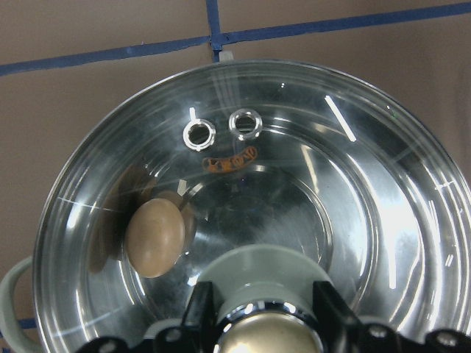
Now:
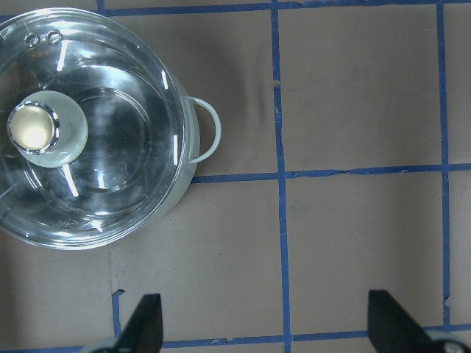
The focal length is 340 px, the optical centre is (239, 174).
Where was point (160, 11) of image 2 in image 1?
[309, 29]
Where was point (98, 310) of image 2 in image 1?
out of view
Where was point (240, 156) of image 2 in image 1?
hidden
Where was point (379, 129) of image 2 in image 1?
out of view
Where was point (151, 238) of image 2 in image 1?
out of view
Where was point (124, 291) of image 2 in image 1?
out of view
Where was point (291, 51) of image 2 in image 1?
out of view
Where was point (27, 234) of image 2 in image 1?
out of view
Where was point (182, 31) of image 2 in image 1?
[343, 57]
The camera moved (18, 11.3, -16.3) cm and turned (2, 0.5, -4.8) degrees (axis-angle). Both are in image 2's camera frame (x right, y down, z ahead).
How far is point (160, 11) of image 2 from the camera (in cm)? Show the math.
Same point in image 1: (309, 29)
Lens distortion: small
With the camera's turn undone = (309, 29) rotated by (-2, -0.5, 4.8) degrees = (316, 49)
Disparity in x = 316 - 160 = 156 px
Pixels from centre = 316 - 239 = 77 px
Depth = (focal length · move right - pixels from centre · move ahead) / disparity = (340 · 18 - 77 · (-16.3)) / 156 = (6120 - (-1255.1)) / 156 = 7375.1 / 156 = 47.3 cm
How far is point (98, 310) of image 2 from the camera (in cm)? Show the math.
Same point in image 1: out of view, so can't triangulate
Depth by eye ≈ 48.7 cm
